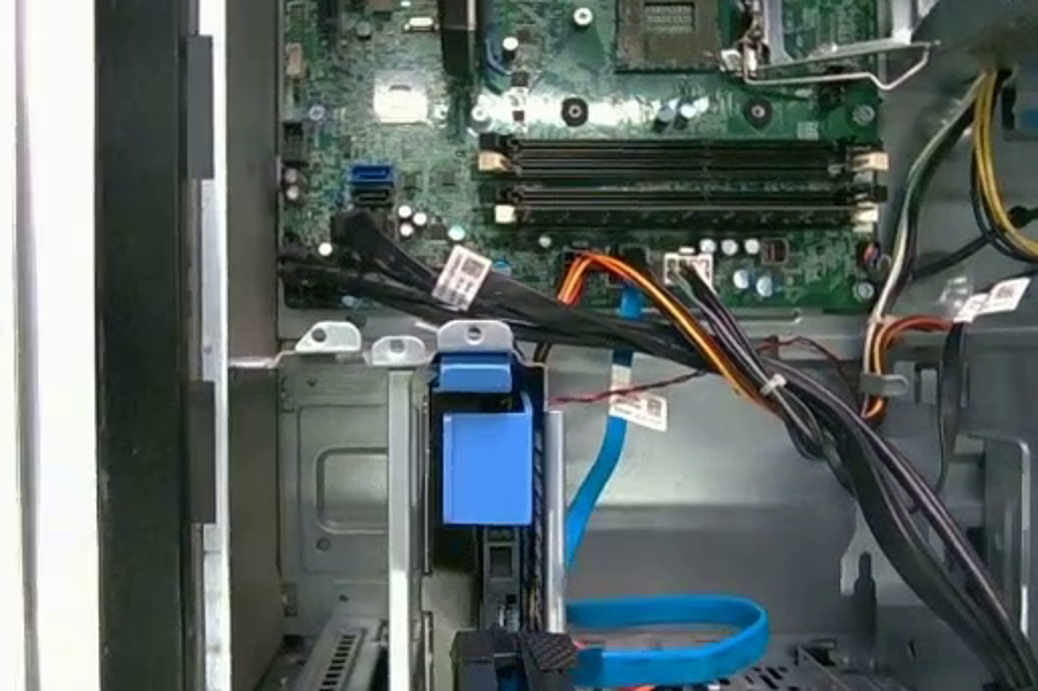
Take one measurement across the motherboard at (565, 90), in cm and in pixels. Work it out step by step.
Actual size ≈ 24.5 cm
Edge pixels: (285, 90), (879, 90)
Size in the image = 879 − 285 = 594 px
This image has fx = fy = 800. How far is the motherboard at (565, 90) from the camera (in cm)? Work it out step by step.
Distance from the camera = focal length × actual size ÷ size in the image = 800 × 24.5 ÷ 594 = 33.0 cm
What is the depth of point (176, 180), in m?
0.172
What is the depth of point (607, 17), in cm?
32.9
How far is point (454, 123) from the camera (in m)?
0.329
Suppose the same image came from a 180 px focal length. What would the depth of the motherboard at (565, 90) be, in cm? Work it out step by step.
Distance from the camera = focal length × actual size ÷ size in the image = 180 × 24.5 ÷ 594 = 7.4 cm
